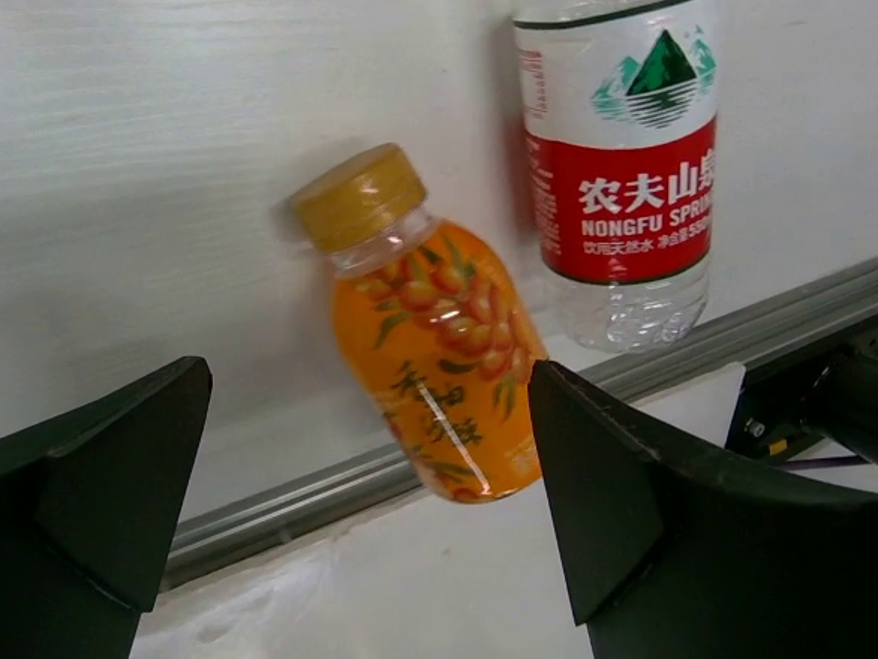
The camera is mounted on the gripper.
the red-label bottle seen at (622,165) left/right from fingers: right 8.0 centimeters
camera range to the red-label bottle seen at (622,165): 18.7 centimeters
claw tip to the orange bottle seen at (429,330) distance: 2.9 centimeters
